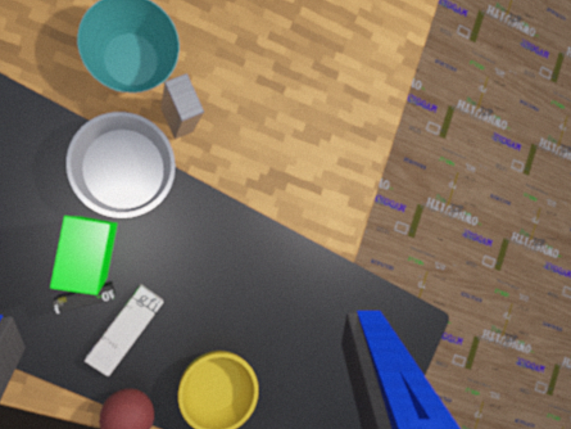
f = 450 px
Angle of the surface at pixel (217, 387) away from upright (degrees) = 90
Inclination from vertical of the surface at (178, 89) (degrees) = 90
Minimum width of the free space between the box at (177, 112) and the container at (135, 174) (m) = 0.013
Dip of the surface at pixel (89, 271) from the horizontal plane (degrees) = 0
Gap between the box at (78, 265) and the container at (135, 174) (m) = 0.007
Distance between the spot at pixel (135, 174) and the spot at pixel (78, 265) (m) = 0.150
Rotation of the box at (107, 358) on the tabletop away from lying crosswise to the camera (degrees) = 53
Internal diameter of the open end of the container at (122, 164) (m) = 0.101
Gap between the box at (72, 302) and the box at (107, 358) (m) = 0.016
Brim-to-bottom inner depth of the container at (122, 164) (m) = 0.041
